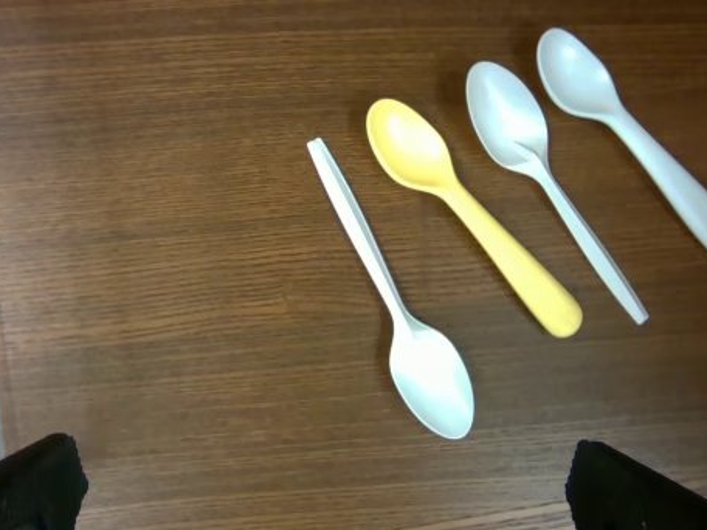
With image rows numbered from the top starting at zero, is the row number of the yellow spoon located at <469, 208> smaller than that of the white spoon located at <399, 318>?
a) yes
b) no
a

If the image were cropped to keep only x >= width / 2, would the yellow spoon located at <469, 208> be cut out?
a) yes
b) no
b

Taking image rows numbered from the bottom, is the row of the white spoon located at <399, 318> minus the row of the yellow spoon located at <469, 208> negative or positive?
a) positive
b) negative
b

